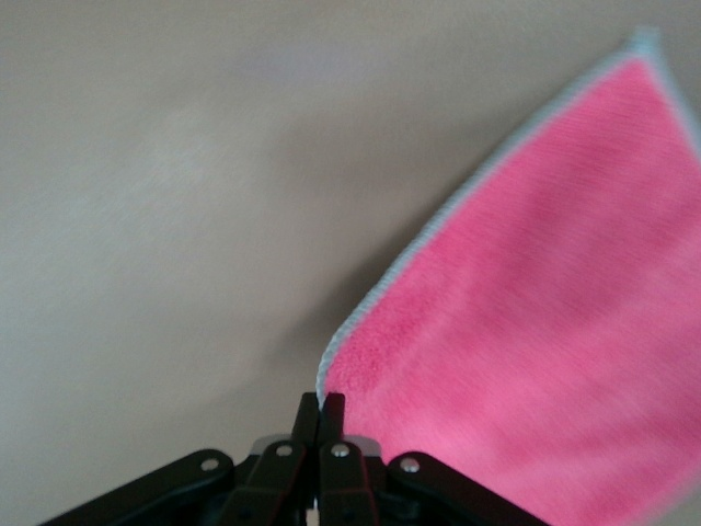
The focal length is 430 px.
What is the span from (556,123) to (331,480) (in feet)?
0.566

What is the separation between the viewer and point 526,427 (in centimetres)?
21.7

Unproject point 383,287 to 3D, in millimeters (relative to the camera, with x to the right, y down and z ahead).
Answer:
(13, 10, 186)

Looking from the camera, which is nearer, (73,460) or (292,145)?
(292,145)

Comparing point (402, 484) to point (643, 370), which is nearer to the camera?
point (402, 484)

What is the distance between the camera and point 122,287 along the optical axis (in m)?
0.200

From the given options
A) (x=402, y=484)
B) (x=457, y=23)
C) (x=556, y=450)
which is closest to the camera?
(x=402, y=484)

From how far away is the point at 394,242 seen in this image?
0.200 meters

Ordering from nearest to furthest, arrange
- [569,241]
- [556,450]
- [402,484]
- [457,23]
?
[402,484] → [457,23] → [569,241] → [556,450]

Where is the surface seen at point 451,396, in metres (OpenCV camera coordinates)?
(0.049, 0.065, 0.209)

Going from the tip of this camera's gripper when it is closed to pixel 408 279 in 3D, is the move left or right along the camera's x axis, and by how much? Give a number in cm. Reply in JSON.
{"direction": "right", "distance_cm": 3.5}

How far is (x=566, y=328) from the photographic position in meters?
0.207

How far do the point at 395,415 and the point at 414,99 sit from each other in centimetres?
14.5

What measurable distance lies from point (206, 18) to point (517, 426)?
239mm

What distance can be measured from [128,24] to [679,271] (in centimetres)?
27.3

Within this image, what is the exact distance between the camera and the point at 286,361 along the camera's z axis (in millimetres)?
212

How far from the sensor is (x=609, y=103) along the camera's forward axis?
0.611ft

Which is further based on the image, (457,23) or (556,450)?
(556,450)

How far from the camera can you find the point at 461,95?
185mm

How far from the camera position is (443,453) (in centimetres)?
21.3

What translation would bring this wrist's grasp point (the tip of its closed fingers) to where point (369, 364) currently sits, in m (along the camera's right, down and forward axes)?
(0.018, -0.015, 0.025)

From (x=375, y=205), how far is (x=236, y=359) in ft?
0.336

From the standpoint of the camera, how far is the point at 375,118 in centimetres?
18.6

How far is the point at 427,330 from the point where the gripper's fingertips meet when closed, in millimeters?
65

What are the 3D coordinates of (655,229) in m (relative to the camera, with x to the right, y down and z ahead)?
(0.143, -0.017, 0.198)

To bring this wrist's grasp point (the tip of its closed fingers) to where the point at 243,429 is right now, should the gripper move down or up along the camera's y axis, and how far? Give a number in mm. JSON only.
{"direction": "down", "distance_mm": 26}

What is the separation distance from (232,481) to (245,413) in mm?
112
